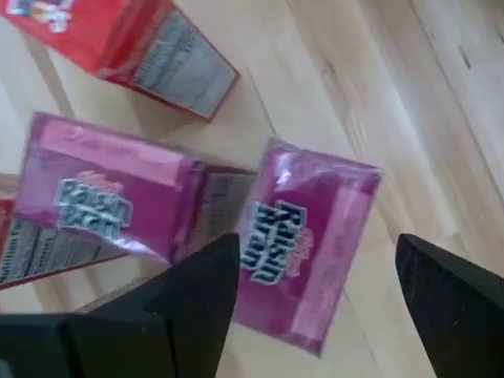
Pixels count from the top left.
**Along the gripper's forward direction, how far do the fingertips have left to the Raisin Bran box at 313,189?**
Roughly 1.3 centimetres.

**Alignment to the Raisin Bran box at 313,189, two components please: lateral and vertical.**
Approximately 0.1 centimetres to the left and 1.5 centimetres up.

